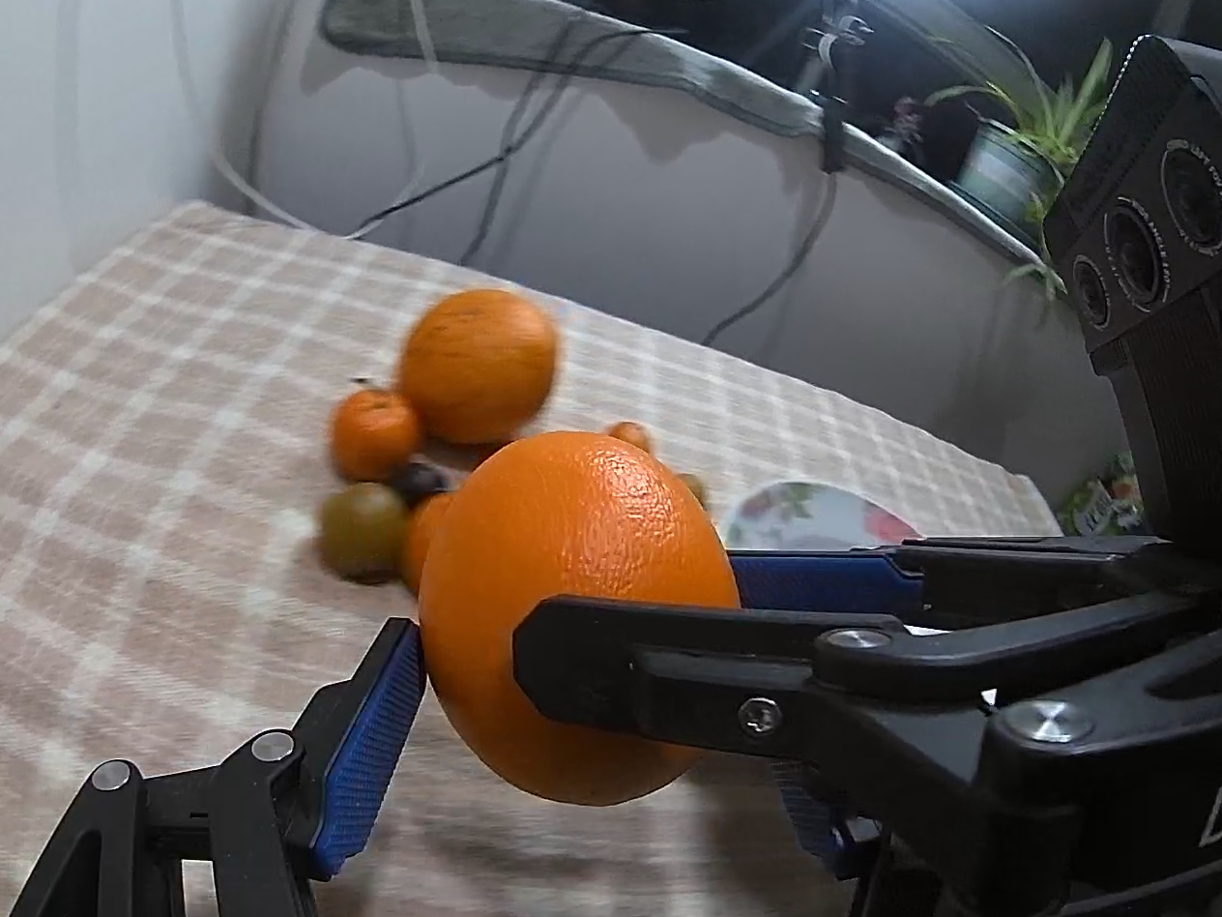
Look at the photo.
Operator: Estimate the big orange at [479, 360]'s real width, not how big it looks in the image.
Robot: 0.067 metres
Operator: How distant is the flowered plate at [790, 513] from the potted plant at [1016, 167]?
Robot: 0.567 metres
